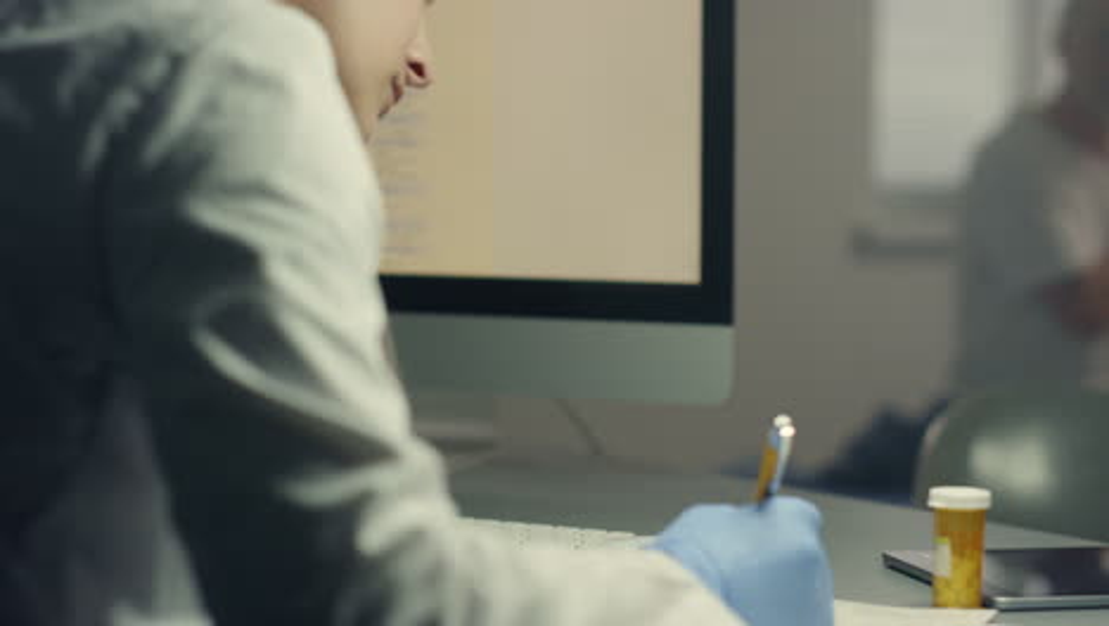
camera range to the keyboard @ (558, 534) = 172.3 centimeters
